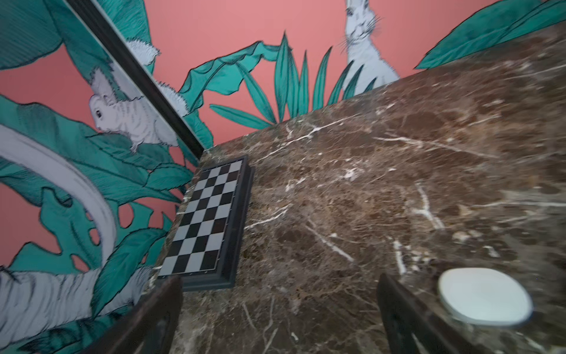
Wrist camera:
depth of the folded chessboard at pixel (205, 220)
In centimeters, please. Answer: Roughly 36cm.
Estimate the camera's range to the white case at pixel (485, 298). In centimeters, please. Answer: It's about 17cm away.
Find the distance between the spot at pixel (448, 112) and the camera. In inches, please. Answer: The spot at pixel (448, 112) sits about 14in away.
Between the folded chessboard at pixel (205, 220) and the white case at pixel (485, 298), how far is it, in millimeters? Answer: My estimate is 367mm.
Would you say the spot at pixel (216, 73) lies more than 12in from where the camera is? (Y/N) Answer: Y
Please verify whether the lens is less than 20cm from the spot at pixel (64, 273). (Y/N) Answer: N
